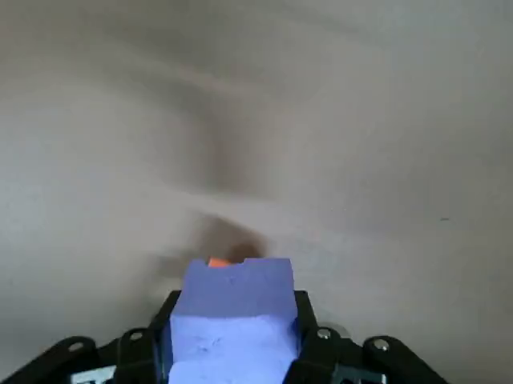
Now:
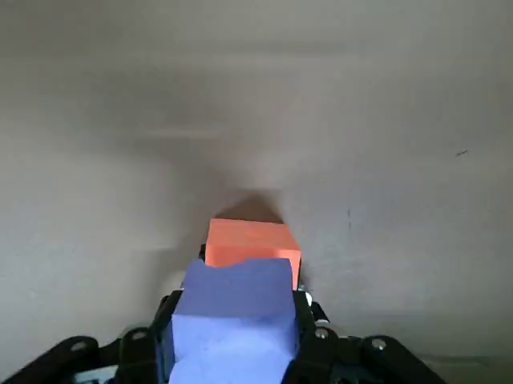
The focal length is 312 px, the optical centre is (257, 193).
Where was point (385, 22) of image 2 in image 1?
[415, 100]
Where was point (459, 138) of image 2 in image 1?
[446, 205]
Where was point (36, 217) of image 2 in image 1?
[91, 175]
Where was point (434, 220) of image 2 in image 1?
[409, 264]
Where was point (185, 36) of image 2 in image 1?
[257, 66]
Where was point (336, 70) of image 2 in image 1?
[367, 126]
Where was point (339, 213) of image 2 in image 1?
[337, 238]
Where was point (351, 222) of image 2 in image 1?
[344, 248]
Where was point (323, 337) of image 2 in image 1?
on the gripper
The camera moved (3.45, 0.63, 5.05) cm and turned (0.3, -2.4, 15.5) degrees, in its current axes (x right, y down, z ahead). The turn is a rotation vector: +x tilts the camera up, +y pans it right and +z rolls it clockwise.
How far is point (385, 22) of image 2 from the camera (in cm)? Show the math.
Same point in image 1: (415, 100)
Lens distortion: small
Corrected for the turn = (415, 100) rotated by (-0.3, 2.4, -15.5) degrees = (400, 59)
Parallax in y = 59 - 22 = 37 px
Pixels from centre = 59 - 193 = -134 px
Depth = (focal length * move down - pixels from centre * move ahead) / parallax = (312 * 0.63 - (-134) * 5.05) / 37 = (196.56 - (-676.7)) / 37 = 873.26 / 37 = 23.6 cm
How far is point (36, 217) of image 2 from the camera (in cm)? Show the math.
Same point in image 1: (91, 175)
Lens distortion: small
Corrected for the turn = (91, 175) rotated by (-0.3, 2.4, -15.5) degrees = (109, 219)
Parallax in x = 109 - 36 = 73 px
Pixels from centre = 109 - 257 = -148 px
Depth = (focal length * move right - pixels from centre * move ahead) / parallax = (312 * 3.45 - (-148) * 5.05) / 73 = (1076.4 - (-747.4)) / 73 = 1823.8 / 73 = 25.0 cm
